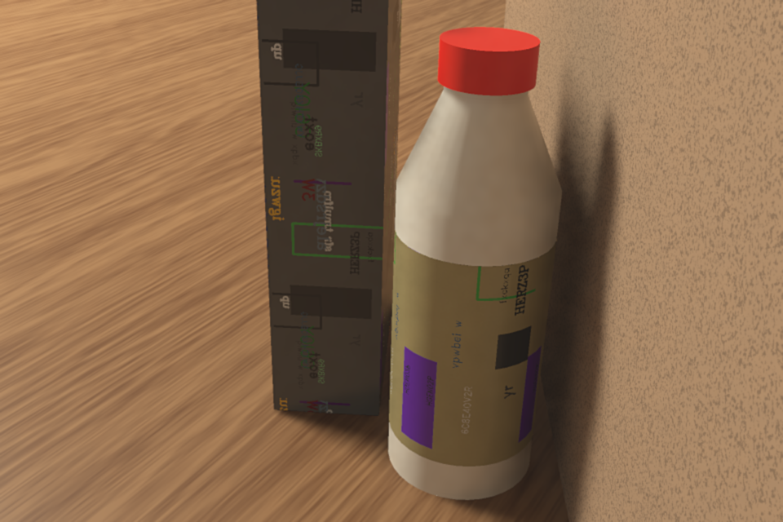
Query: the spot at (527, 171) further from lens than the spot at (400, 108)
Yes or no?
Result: No
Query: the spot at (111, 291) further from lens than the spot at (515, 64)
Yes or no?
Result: Yes
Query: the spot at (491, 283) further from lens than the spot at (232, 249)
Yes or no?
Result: No
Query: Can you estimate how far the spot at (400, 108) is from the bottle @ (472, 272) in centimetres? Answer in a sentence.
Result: The distance is about 45.2 centimetres.
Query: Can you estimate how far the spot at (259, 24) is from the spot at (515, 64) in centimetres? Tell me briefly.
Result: Around 8.6 centimetres.
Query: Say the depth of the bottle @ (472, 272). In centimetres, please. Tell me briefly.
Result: 27.7 centimetres.
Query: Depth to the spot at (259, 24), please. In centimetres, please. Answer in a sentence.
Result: The depth is 29.1 centimetres.
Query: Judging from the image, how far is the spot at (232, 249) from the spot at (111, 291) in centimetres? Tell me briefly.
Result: Around 7.1 centimetres, point to point.
